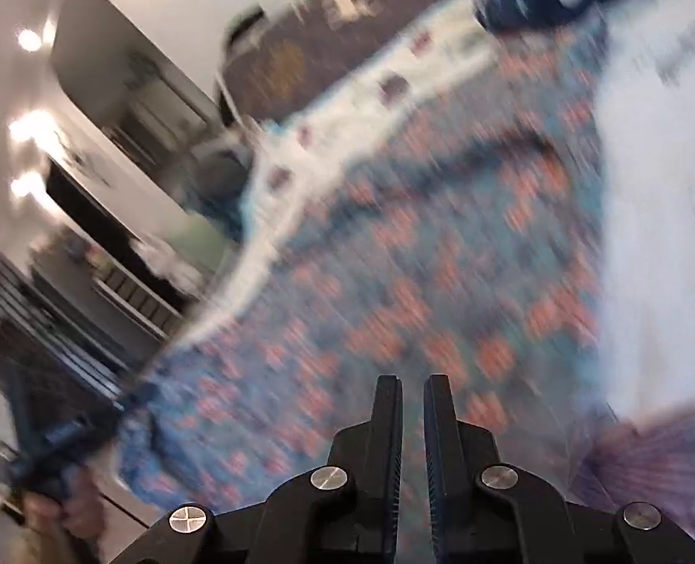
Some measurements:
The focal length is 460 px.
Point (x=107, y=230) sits 155.8 inches from the camera.
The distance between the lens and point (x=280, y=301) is 16.5 inches.
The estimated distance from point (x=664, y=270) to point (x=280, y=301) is 13.1 inches.
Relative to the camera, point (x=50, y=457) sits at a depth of 12.9 inches.
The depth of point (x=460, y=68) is 22.6 inches.
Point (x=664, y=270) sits 5.2 inches from the camera.
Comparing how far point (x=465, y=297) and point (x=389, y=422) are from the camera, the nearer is point (x=389, y=422).
